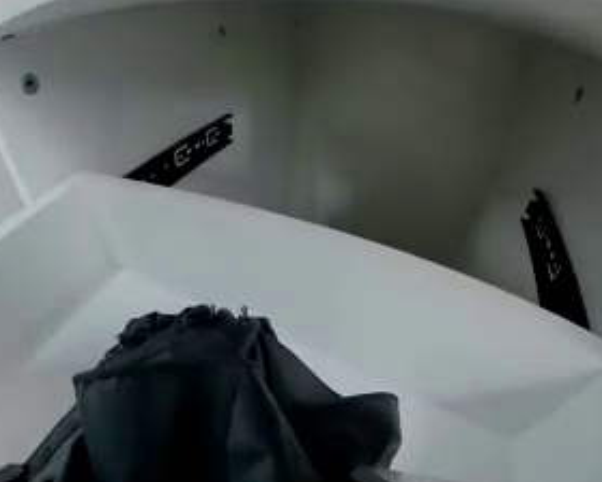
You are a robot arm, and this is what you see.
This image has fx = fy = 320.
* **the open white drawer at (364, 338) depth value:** 17 cm
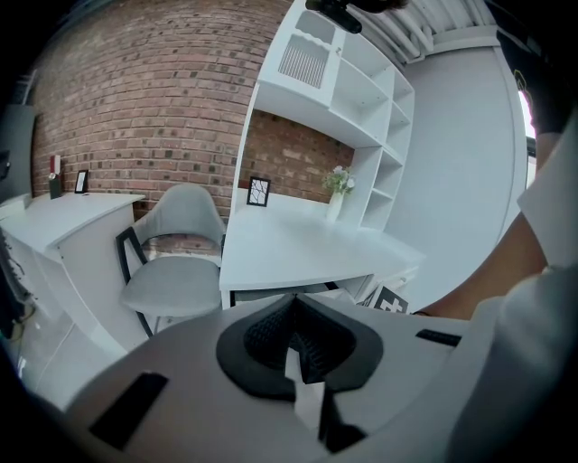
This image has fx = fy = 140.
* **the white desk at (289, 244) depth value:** 38 cm
